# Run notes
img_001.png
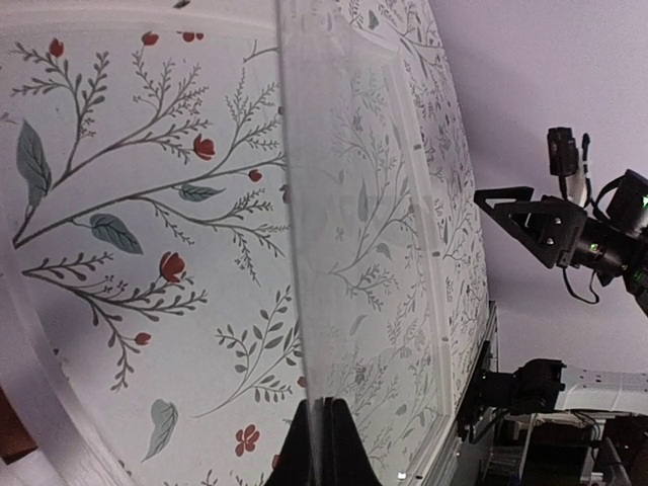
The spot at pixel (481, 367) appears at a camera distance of 53cm.
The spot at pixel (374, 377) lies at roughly 25cm from the camera.
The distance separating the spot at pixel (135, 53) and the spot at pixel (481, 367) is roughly 62cm.
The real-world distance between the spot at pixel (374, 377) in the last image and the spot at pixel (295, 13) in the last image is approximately 26cm.
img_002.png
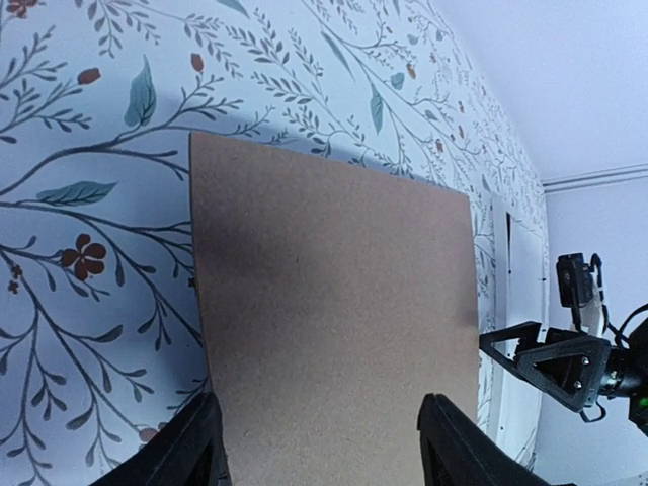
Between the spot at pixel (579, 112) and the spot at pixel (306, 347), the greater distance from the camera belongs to the spot at pixel (579, 112).
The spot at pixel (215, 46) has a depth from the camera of 14cm.
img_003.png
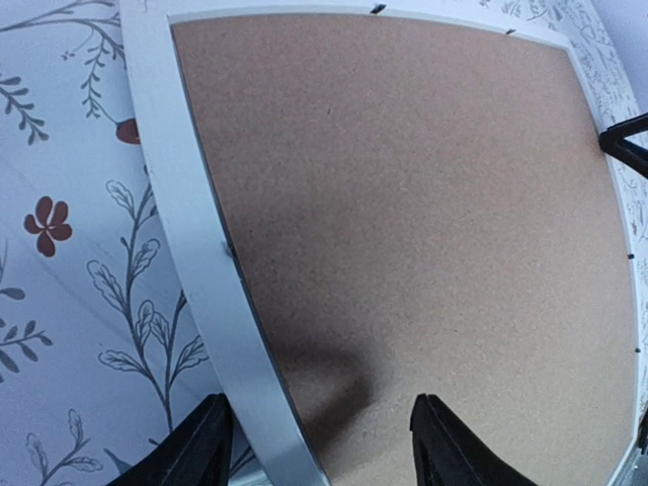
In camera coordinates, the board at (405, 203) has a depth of 12cm.
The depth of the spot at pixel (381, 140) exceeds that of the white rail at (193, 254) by 3cm.
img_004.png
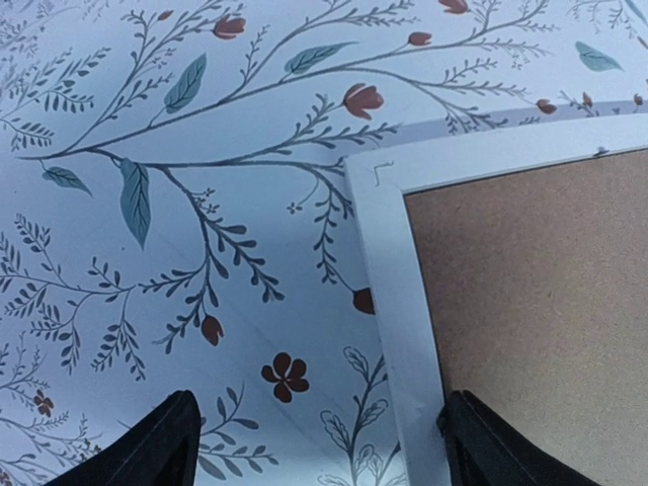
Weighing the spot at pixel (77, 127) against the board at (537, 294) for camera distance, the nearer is the board at (537, 294).
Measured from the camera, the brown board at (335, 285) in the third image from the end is 17cm away.
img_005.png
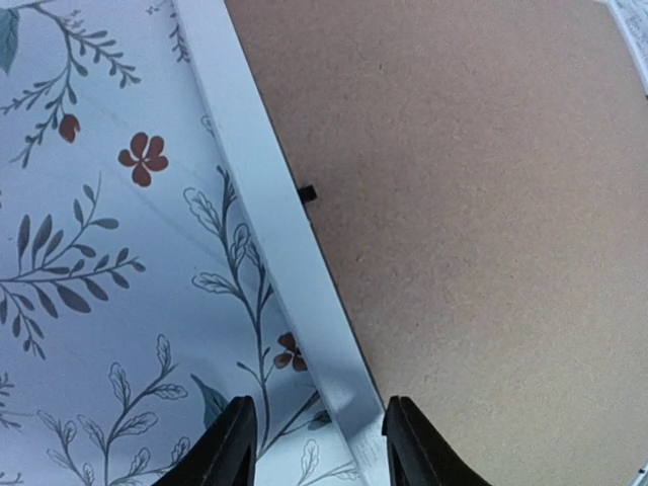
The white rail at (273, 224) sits 9cm from the camera.
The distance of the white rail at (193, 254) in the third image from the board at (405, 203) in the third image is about 7cm.
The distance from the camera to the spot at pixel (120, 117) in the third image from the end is 9cm.
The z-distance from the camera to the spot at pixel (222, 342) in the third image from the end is 9cm.
